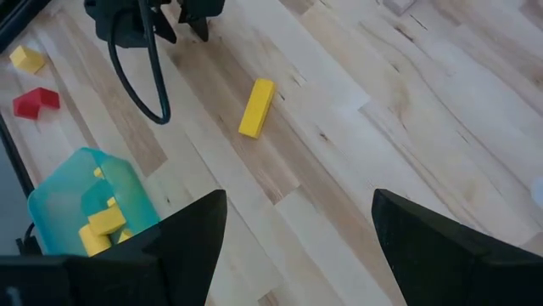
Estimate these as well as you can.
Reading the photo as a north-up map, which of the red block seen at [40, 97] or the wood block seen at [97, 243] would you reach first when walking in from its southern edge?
The wood block

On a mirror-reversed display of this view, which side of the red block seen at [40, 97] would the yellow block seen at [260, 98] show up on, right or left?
Left

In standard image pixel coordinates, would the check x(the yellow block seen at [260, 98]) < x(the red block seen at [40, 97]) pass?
No

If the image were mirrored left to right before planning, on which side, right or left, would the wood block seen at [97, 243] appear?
Right

